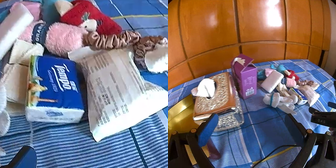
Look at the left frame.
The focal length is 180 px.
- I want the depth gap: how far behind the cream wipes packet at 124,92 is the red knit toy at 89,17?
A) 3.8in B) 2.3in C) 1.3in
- A
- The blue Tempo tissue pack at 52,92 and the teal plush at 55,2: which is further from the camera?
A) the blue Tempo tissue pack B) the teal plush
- B
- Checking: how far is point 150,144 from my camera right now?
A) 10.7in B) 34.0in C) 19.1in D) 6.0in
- D
